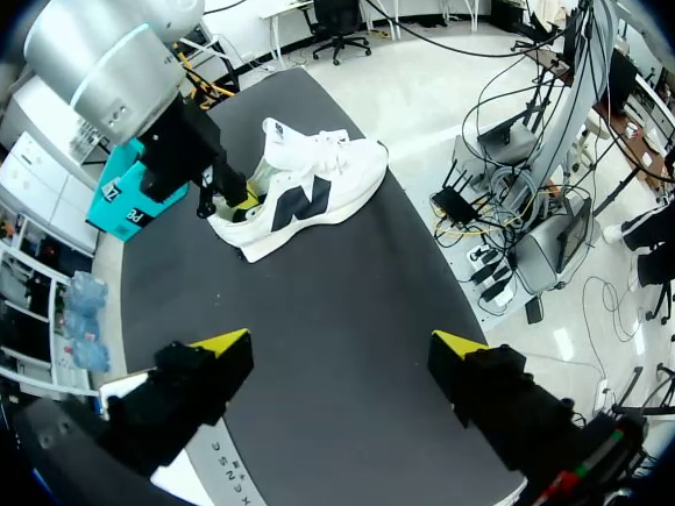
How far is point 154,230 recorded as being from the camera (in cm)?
49.1

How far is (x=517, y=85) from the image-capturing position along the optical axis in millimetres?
1434

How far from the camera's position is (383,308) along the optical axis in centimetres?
31.7

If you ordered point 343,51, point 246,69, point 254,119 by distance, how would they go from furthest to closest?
point 246,69 > point 343,51 > point 254,119

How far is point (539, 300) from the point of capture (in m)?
0.82

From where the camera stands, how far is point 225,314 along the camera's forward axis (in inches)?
14.29

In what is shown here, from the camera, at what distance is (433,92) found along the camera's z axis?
153.1 cm

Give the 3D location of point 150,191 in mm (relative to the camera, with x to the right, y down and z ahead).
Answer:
(-204, -66, 204)

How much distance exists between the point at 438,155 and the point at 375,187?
3.853ft

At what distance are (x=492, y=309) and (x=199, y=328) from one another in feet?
3.20

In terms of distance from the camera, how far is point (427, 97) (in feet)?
4.99

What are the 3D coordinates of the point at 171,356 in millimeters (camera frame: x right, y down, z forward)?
(-53, 34, 61)

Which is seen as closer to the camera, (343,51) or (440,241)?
(440,241)

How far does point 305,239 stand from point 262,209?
0.09 meters

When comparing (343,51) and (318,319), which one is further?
(343,51)

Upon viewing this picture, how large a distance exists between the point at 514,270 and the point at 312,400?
3.082ft

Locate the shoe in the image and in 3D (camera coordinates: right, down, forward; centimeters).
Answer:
[310,190], at (-3.8, -8.7, 33.0)

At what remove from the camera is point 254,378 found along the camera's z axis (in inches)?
12.41
